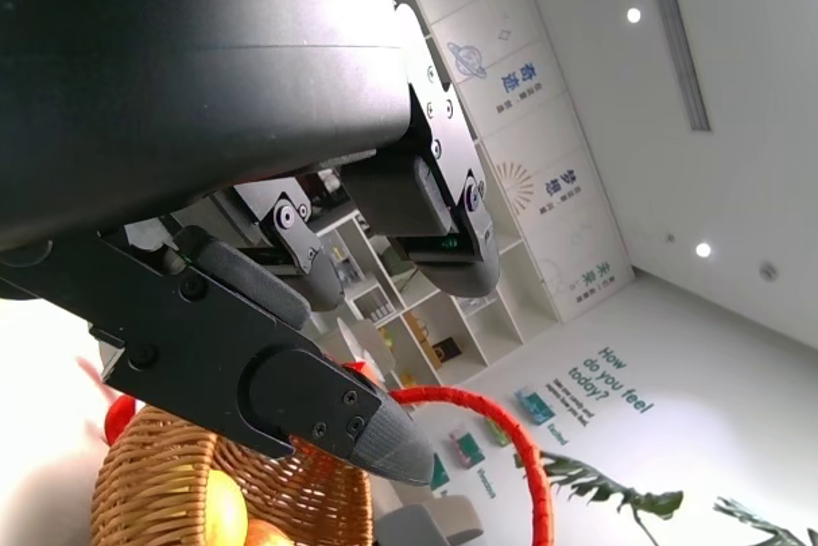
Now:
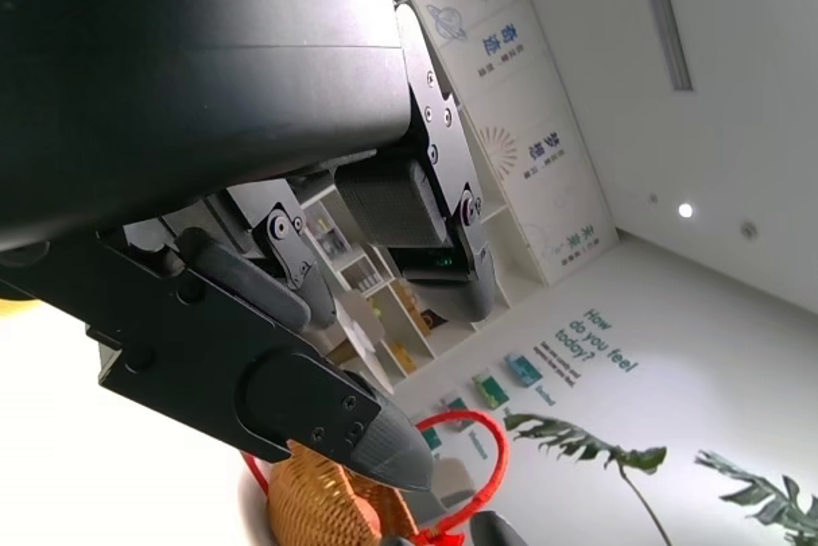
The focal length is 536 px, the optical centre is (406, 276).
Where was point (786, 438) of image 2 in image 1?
[810, 489]
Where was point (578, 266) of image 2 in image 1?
[593, 303]
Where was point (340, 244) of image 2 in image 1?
[354, 273]
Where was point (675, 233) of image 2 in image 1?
[693, 273]
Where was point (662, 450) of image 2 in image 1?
[678, 495]
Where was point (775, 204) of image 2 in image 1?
[795, 245]
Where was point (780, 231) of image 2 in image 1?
[801, 273]
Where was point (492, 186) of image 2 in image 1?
[507, 221]
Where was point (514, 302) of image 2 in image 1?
[527, 338]
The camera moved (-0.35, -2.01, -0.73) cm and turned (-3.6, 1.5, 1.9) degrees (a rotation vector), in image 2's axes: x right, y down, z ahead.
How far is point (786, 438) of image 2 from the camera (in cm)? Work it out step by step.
Match in image 1: (810, 489)
Lens distortion: small
Corrected for the turn = (810, 489) rotated by (3.6, -1.5, -1.9) degrees = (786, 435)
Parallax in y = 435 - 438 = -3 px, too small to triangulate
Depth ~ 254.1 cm
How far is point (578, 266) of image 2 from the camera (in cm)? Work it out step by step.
Match in image 1: (593, 303)
Lens distortion: small
Corrected for the turn = (593, 303) rotated by (3.6, -1.5, -1.9) degrees = (577, 263)
Parallax in y = 263 - 266 = -3 px, too small to triangulate
Depth ~ 422.0 cm
